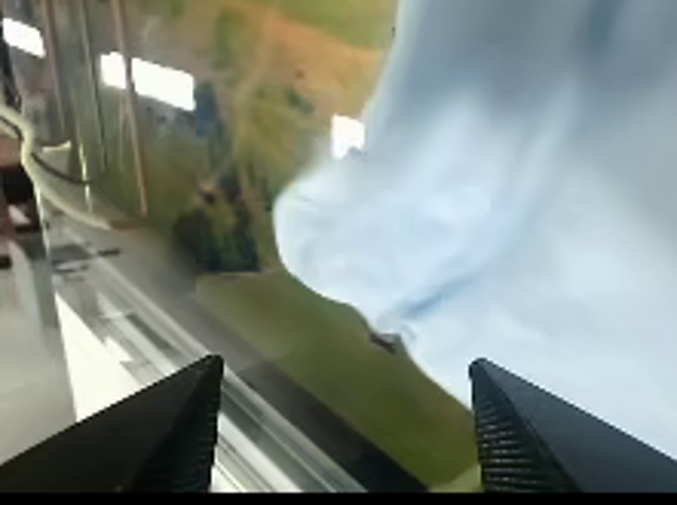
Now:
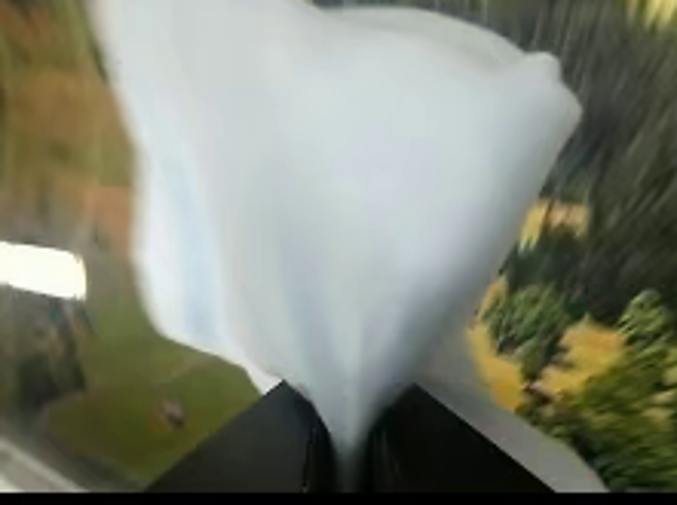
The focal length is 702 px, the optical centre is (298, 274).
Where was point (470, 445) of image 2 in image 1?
on the gripper
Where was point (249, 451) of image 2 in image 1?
on the gripper
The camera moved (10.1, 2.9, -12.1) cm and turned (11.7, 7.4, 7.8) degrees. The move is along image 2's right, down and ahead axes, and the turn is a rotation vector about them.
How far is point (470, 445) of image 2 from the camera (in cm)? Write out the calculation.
Match in image 1: it moves with the camera, so can't triangulate
Depth ~ 11.7 cm
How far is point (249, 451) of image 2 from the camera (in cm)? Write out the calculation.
Match in image 1: it moves with the camera, so can't triangulate
Depth ~ 11.2 cm
